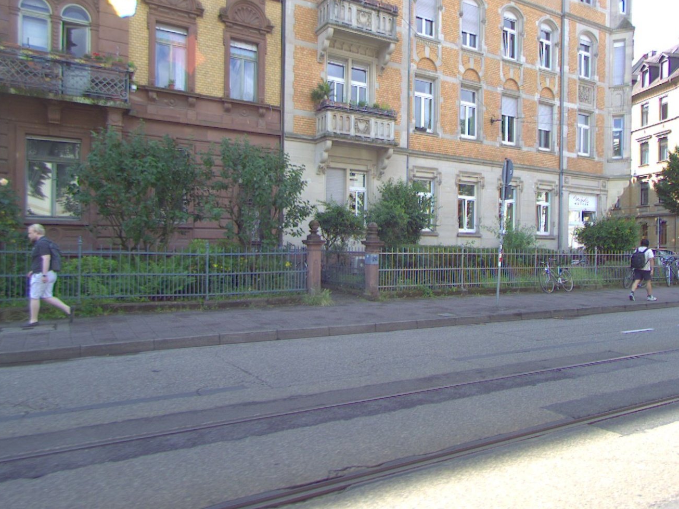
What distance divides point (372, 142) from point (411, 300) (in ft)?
26.6

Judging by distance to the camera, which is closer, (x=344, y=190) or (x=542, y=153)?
(x=344, y=190)

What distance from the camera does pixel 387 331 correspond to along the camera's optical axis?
369 inches

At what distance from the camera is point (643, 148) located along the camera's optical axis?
153 ft

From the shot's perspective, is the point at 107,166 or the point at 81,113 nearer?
the point at 107,166

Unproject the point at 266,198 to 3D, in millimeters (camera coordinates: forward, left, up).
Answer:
(11788, 1680, 1227)

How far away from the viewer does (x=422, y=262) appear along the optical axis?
46.3 ft

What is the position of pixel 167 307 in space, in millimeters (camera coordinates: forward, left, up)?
(10504, 3472, -1029)

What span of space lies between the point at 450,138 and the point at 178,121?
1139 cm

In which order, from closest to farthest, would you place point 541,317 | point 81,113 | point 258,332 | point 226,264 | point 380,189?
point 258,332 → point 541,317 → point 226,264 → point 81,113 → point 380,189

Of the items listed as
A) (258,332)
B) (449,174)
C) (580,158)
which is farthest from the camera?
(580,158)

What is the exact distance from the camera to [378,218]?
1359cm

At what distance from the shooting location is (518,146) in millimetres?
23856

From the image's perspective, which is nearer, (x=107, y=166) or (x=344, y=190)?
(x=107, y=166)

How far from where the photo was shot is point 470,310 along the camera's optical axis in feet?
36.7

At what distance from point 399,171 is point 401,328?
11.8 metres

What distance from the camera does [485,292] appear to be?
13.9 metres

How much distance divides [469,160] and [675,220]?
1191 inches

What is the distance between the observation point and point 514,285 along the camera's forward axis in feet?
50.6

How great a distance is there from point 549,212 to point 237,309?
763 inches

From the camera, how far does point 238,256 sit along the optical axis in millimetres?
13012

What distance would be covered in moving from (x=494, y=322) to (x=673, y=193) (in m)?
23.1

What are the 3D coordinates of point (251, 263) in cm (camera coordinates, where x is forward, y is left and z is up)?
(1270, 217, -20)
